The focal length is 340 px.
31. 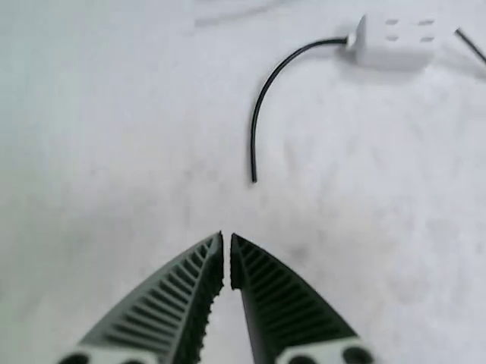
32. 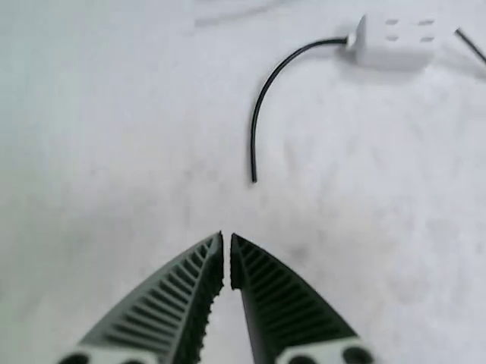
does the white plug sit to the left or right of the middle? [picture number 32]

Right.

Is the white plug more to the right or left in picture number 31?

Right.

